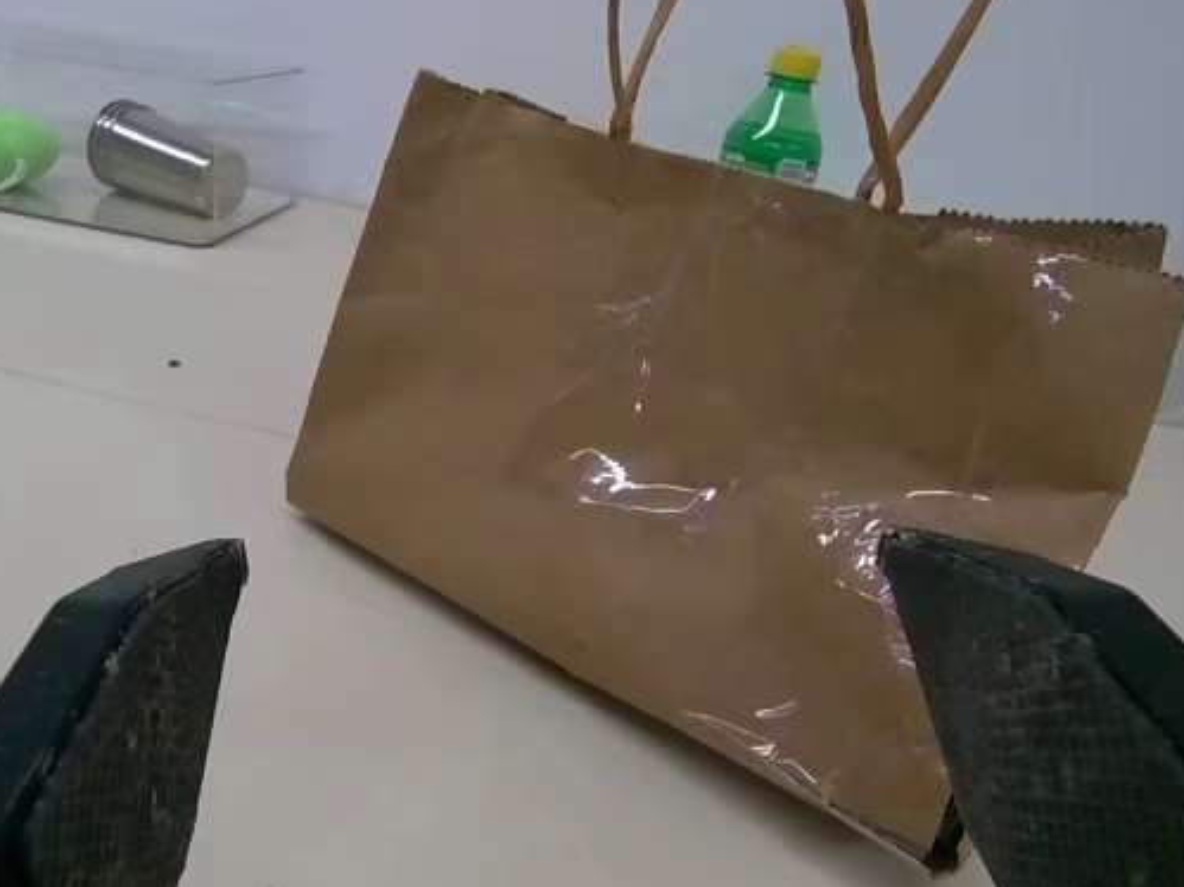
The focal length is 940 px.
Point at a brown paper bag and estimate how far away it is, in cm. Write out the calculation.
Position in the image: (729, 423)
Endpoints: (383, 174), (1117, 507)
Size in the image = sqrt((1117 - 383)^2 + (507 - 174)^2) = 806 px
True size ≈ 20.7 cm
Depth = focal length * true size / size in the image = 940 * 20.7 / 806 = 24.1 cm
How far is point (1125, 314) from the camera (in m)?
0.19
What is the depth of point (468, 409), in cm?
27.0
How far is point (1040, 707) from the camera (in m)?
0.07
